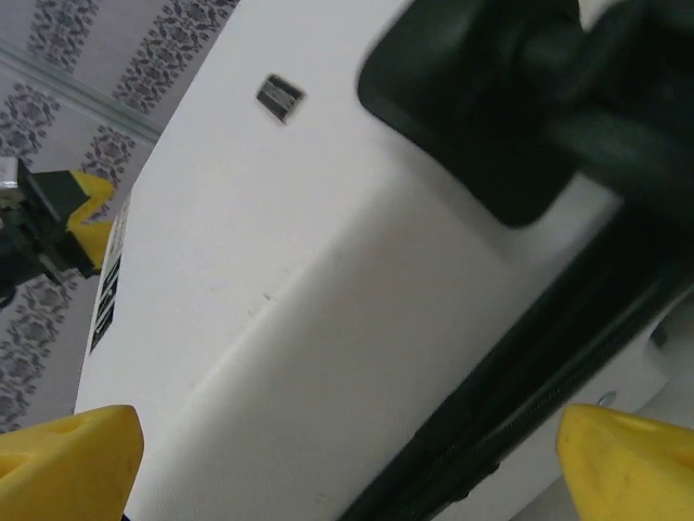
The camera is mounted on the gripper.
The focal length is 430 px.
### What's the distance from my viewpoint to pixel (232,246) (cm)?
It's roughly 16.2 cm from the lens.

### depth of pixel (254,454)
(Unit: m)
Maybe 0.138 m.

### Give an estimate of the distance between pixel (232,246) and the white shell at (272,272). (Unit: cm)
About 3.6 cm.

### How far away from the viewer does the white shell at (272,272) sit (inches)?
Somewhere near 5.3 in.

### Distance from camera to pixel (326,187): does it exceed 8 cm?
Yes

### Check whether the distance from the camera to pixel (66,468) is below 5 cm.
No

